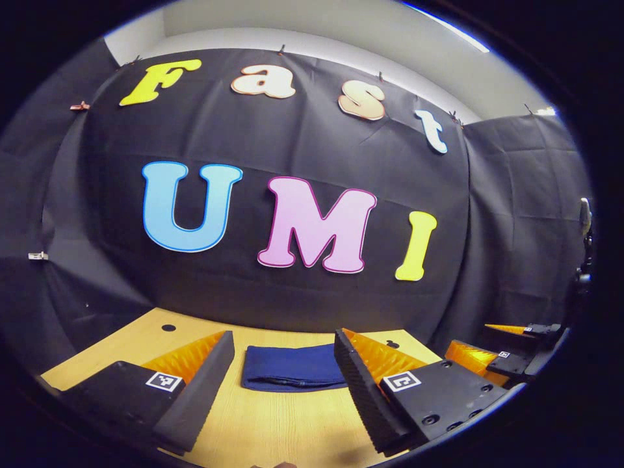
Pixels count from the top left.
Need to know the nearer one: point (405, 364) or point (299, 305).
That would be point (405, 364).
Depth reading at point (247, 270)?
The depth is 62.6 centimetres.
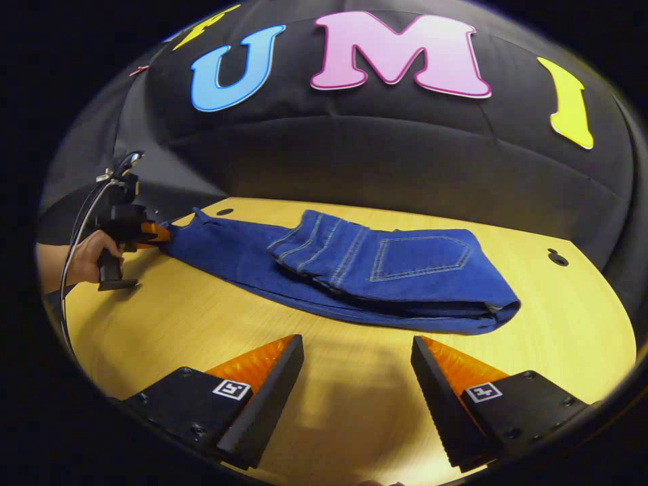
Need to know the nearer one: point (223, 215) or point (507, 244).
That would be point (507, 244).
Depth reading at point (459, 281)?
The depth is 17.6 centimetres.
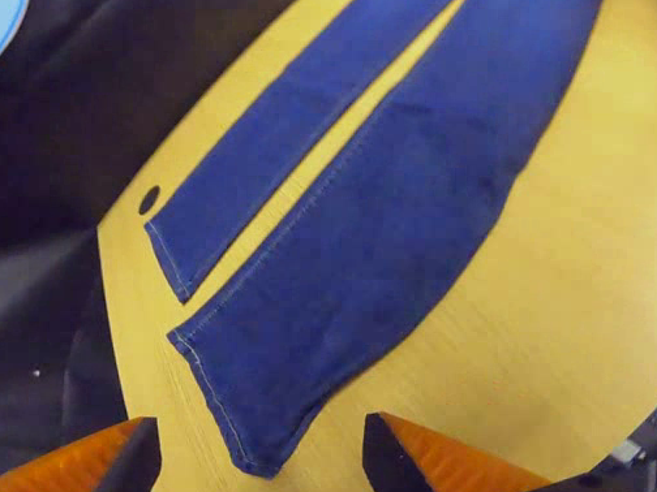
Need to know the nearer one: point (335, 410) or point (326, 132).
That would be point (335, 410).
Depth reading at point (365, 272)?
The depth is 29.5 centimetres.
